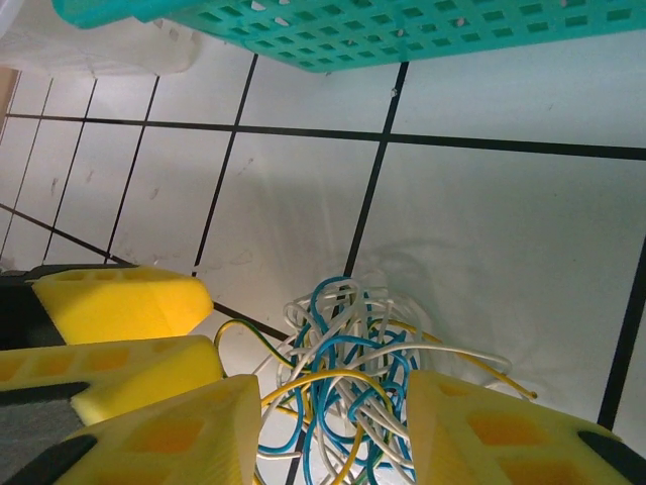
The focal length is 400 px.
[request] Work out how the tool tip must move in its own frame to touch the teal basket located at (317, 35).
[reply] Left: 0.4 cm, up: 7.7 cm, forward: 9.9 cm
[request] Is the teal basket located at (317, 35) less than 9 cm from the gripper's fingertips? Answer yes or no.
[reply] No
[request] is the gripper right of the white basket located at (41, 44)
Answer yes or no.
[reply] Yes
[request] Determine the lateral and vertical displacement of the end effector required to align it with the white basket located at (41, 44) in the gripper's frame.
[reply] Left: 15.4 cm, up: 7.5 cm
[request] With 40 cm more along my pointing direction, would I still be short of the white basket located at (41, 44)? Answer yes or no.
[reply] No
